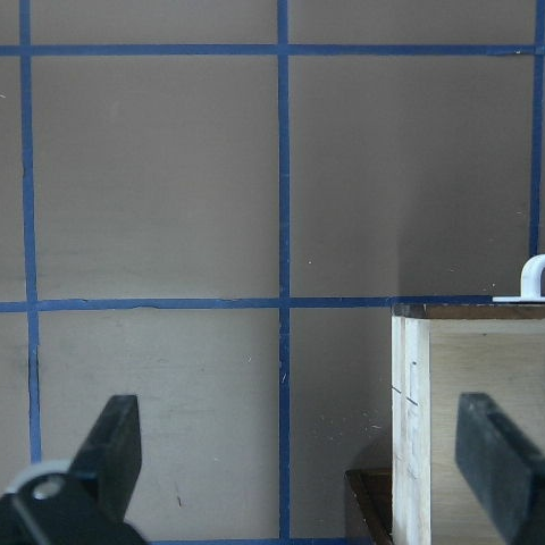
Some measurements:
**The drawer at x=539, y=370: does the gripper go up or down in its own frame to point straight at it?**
Down.

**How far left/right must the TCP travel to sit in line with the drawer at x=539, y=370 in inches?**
Right 7.6 inches.

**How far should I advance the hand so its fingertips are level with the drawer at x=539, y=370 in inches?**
9.0 inches.

